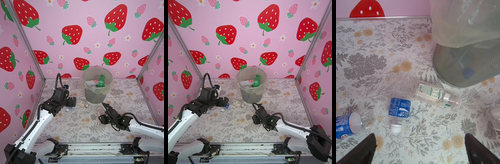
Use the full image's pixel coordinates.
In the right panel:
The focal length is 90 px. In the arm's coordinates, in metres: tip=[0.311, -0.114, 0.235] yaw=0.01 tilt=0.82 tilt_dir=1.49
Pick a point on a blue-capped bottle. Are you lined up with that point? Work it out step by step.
Blue-capped bottle: at (340, 126)
Where the gripper would land if lowered vertically: (414, 127)
Error right in the picture: about -0.191 m
Error up in the picture: about 0.007 m
Picture right, in the arm's axes = (cos(yaw), sin(yaw)) = (cos(0.01), sin(0.01)) = (1.000, 0.010)
Picture up, in the arm's axes = (-sin(yaw), cos(yaw)) = (-0.010, 1.000)
Move = error right * picture right + error up * picture up = -0.191 * (1.000, 0.010) + 0.007 * (-0.010, 1.000) = (-0.191, 0.005) m
Goal = tip + move = (0.311, -0.114) + (-0.191, 0.005) = (0.120, -0.109) m
Length of the move = sqrt((-0.191)^2 + 0.005^2) = 0.191 m
Lined up (within 0.02 m)? 0.191 >= 0.02, so no
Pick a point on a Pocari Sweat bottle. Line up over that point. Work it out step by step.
Pocari Sweat bottle: at (399, 108)
Where the gripper would land if lowered vertically: (414, 127)
Error right in the picture: about -0.043 m
Error up in the picture: about 0.050 m
Picture right, in the arm's axes = (cos(yaw), sin(yaw)) = (cos(0.01), sin(0.01)) = (1.000, 0.010)
Picture up, in the arm's axes = (-sin(yaw), cos(yaw)) = (-0.010, 1.000)
Move = error right * picture right + error up * picture up = -0.043 * (1.000, 0.010) + 0.050 * (-0.010, 1.000) = (-0.043, 0.050) m
Goal = tip + move = (0.311, -0.114) + (-0.043, 0.050) = (0.268, -0.064) m
Length of the move = sqrt((-0.043)^2 + 0.050^2) = 0.066 m
Lined up already (within 0.02 m)? 0.066 >= 0.02, so no
